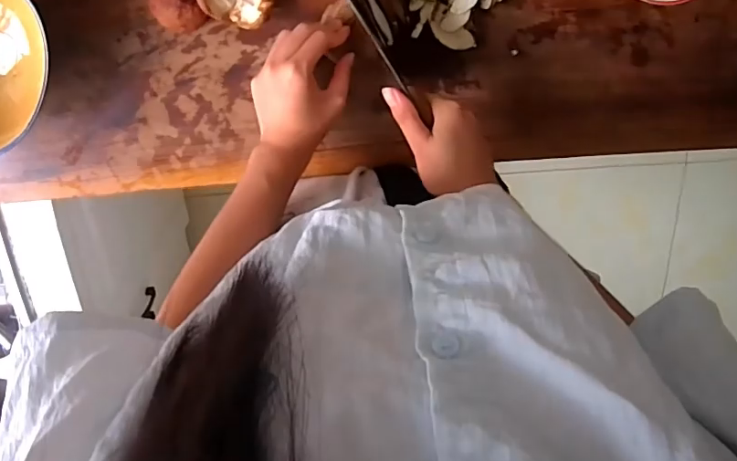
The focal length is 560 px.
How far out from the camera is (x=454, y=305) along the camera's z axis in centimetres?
24.1

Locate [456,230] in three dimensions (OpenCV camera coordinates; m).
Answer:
(0.046, 0.000, 0.296)

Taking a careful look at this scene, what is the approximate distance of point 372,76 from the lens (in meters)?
0.514

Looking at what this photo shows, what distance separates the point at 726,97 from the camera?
1.788 ft

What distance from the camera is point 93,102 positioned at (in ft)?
1.615

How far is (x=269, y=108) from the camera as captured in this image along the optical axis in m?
0.454

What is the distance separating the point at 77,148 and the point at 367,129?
293 mm

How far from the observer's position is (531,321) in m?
0.219

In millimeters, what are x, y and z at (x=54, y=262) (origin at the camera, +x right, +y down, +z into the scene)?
(-388, 44, 620)

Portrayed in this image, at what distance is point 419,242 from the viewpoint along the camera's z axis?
29.0cm

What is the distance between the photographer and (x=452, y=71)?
0.505 metres

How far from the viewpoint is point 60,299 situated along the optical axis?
2.098 feet

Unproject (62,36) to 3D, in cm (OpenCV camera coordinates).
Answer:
(-29.8, -18.7, 46.6)
